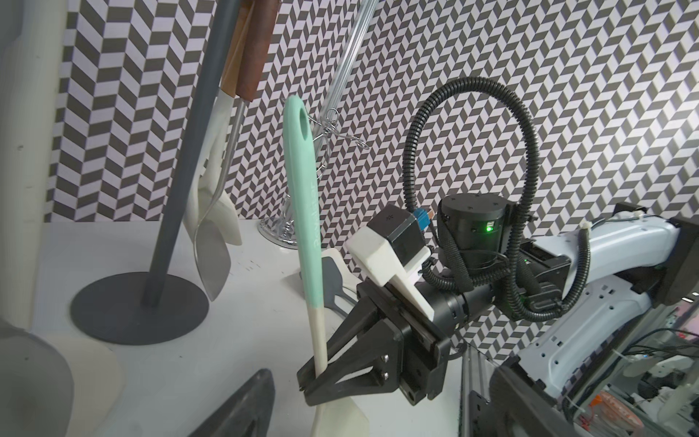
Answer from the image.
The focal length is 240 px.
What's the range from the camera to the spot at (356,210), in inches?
32.5 inches.
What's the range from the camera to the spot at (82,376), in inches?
9.8 inches.
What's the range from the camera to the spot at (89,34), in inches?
13.1 inches.
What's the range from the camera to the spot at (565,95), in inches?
23.6 inches.
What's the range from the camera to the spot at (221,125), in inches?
11.0 inches.
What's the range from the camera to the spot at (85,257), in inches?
14.2 inches.
